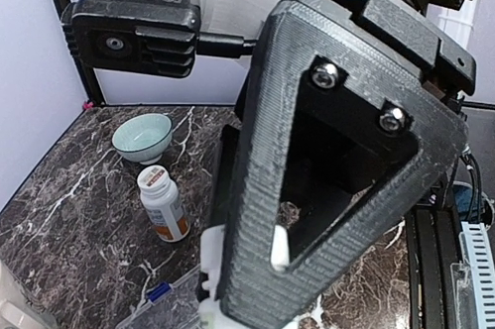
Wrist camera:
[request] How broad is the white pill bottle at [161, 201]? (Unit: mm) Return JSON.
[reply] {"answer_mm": 46}
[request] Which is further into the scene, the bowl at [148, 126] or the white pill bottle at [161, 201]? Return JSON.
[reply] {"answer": "bowl"}
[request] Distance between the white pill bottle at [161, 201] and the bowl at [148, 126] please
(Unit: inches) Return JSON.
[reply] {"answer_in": 9.4}
